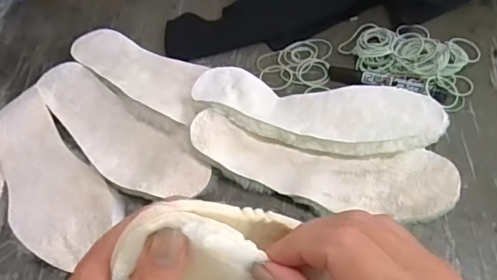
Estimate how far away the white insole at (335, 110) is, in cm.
54.0
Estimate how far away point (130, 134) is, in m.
0.556
